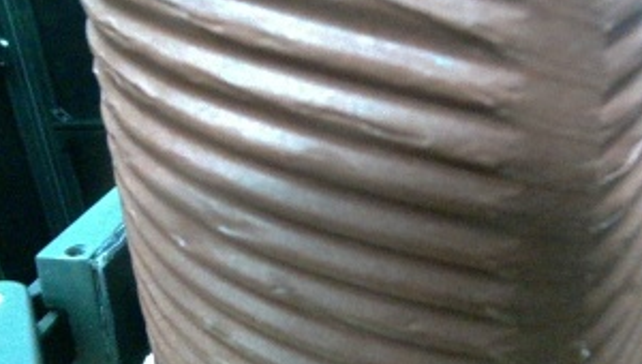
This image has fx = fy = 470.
The camera is separated from pixel x=18, y=172 by 4.0 feet.
The distance from the camera to pixel x=7, y=157 comes out to 3.9 feet.
The camera is separated from pixel x=43, y=163 by 4.0 feet.
